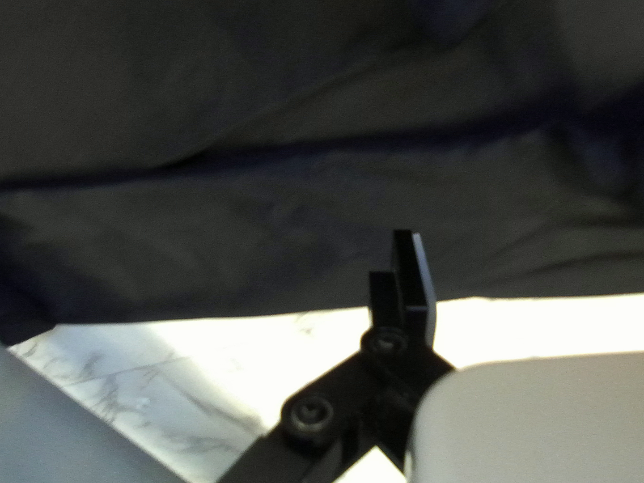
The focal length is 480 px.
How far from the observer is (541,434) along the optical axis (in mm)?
64

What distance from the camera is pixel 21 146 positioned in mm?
267

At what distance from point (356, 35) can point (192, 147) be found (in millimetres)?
94

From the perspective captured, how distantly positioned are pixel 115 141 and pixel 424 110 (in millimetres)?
146

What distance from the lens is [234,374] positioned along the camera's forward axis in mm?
382

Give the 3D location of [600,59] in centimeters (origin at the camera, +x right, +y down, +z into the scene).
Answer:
(9.1, -6.0, 15.4)

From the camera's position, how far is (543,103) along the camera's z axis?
0.561 feet

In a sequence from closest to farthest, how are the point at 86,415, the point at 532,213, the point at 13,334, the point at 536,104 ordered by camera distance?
the point at 536,104
the point at 532,213
the point at 13,334
the point at 86,415

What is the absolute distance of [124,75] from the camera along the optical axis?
21.7cm

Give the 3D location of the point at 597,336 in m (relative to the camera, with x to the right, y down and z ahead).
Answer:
(0.141, 0.049, 0.239)

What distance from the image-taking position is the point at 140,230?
289mm

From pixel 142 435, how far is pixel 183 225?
1.154 ft

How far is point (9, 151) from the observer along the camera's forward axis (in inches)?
10.77

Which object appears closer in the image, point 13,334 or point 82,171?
point 82,171

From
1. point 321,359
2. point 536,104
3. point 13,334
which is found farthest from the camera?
point 13,334

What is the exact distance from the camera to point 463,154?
0.190 metres

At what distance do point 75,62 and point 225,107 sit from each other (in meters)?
0.072

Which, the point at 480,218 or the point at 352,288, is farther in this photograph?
the point at 352,288

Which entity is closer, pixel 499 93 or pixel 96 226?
pixel 499 93

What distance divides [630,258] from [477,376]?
0.166 meters

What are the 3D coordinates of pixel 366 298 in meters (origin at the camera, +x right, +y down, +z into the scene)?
(0.025, 0.031, 0.263)

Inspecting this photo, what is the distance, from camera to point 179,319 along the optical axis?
1.114 ft

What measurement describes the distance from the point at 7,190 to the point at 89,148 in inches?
3.13
